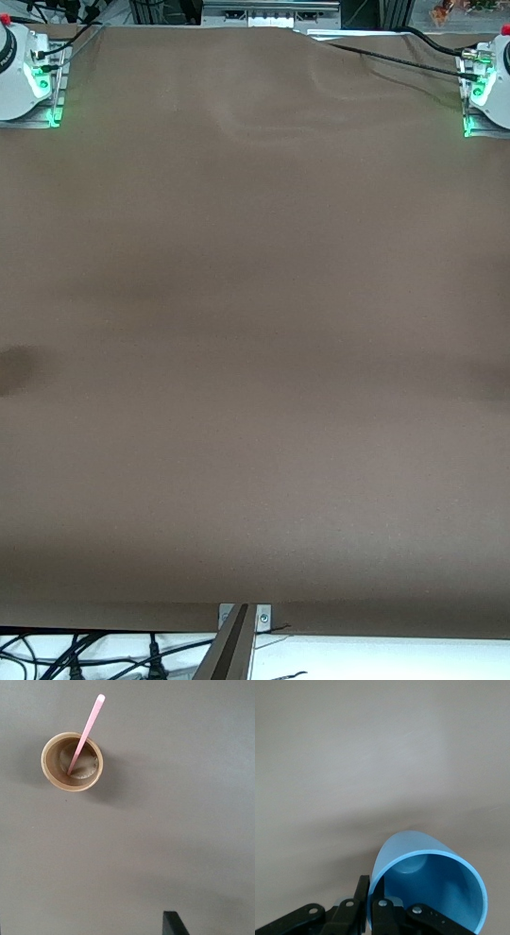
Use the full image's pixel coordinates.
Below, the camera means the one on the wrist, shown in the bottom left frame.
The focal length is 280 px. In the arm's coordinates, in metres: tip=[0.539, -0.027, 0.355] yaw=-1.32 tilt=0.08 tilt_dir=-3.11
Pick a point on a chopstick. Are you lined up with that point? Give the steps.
Chopstick: pixel (87, 731)
Going straight down, the gripper lands at: (97, 811)
Gap right in the image ≈ -0.008 m
Gap up in the image ≈ 0.128 m
Image right, in the arm's axes = (cos(yaw), sin(yaw)) = (cos(-1.32), sin(-1.32)) = (0.248, -0.969)
Image up, in the arm's axes = (-sin(yaw), cos(yaw)) = (0.969, 0.248)
Move = gap right · image right + gap up · image up = -0.008 · (0.248, -0.969) + 0.128 · (0.969, 0.248) = (0.122, 0.039) m
New position = tip + move = (0.539, -0.027) + (0.122, 0.039) = (0.661, 0.012) m
Distance to move = √(0.122² + 0.039²) = 0.128 m
Lined up (within 0.02 m)? 0.128 ≥ 0.02, so no
